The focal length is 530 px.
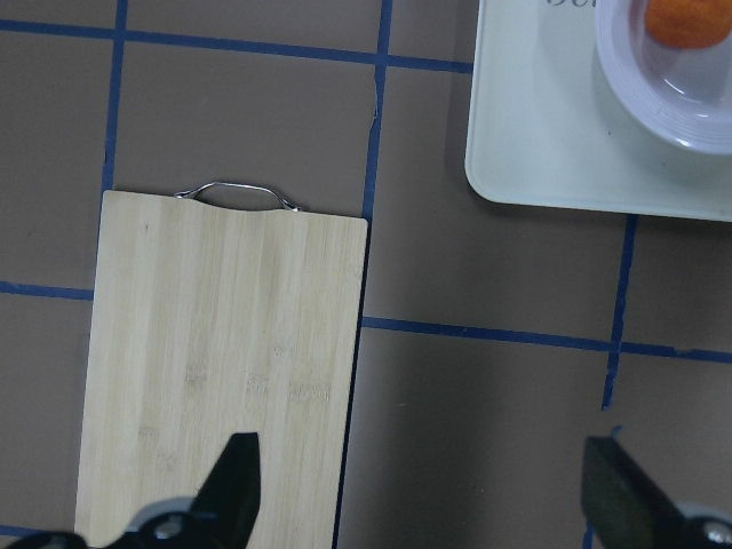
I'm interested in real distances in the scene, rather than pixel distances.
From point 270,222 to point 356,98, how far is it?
13.6 centimetres

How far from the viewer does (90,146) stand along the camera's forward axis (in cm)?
48.4

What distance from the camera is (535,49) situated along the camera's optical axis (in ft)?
1.55

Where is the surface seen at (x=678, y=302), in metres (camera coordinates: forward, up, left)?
(0.481, -0.023, -0.282)

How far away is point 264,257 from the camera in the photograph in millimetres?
475

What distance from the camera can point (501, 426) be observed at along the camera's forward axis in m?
0.49

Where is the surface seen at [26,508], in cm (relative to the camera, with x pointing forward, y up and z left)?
(50.1, -22.0, 32.5)

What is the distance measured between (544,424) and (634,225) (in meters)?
0.20

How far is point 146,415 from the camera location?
0.48 meters

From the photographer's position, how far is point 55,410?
496mm

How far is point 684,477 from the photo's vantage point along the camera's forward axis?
1.599 feet

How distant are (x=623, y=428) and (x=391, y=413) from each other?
213 mm

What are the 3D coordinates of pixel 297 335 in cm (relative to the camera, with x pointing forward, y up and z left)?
(47.7, -5.3, 6.4)

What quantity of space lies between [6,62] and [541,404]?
582 mm

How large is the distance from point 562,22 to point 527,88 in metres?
0.07

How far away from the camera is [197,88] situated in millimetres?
481

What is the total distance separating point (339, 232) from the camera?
1.557ft
